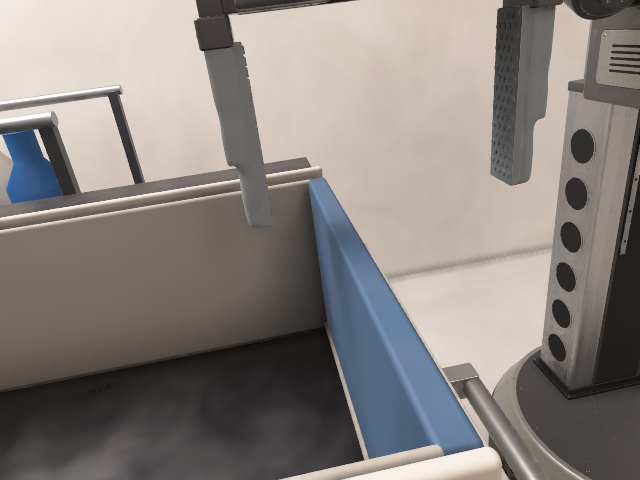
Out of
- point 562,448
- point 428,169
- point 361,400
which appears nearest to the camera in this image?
point 361,400

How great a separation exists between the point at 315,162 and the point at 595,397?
118.1 centimetres

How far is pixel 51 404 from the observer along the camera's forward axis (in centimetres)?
29.3

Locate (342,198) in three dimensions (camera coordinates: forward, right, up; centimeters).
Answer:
(184.3, 9.1, 16.8)

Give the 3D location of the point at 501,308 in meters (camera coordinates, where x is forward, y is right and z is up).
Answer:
(1.734, 0.691, -0.261)

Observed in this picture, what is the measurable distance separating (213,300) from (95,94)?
3.668 feet

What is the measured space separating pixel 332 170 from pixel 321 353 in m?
1.524

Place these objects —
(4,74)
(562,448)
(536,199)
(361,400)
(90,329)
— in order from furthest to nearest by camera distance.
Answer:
(536,199) → (4,74) → (562,448) → (90,329) → (361,400)

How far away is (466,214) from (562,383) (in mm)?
1049

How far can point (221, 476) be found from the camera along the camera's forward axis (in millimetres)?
229

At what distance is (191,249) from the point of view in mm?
280

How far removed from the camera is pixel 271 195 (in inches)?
10.81

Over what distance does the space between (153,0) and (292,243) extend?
1498mm

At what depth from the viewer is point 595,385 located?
0.993 m

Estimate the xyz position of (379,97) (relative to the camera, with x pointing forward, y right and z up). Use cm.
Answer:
(170.3, 22.3, 53.3)

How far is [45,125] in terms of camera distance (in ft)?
2.524

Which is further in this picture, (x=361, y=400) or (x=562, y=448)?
(x=562, y=448)

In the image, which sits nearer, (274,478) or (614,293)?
(274,478)

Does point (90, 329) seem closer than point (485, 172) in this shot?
Yes

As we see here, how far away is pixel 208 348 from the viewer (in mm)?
311

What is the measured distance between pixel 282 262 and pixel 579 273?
80.1 centimetres

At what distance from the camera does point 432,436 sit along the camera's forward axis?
9.9 cm

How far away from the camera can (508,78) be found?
0.644 feet
